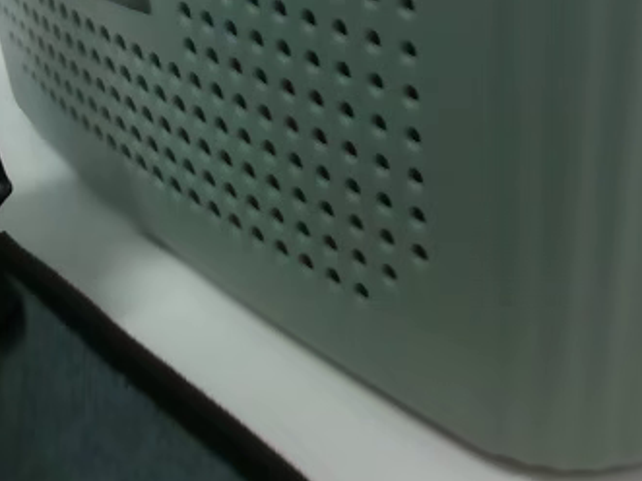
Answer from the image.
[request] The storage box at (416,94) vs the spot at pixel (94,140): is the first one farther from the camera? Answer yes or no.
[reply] No
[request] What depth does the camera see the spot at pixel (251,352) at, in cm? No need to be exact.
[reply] 40
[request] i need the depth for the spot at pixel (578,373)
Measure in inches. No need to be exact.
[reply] 12
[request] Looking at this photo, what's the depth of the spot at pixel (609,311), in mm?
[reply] 299
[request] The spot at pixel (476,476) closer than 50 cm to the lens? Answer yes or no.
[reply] Yes
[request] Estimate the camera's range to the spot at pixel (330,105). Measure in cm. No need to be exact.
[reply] 31
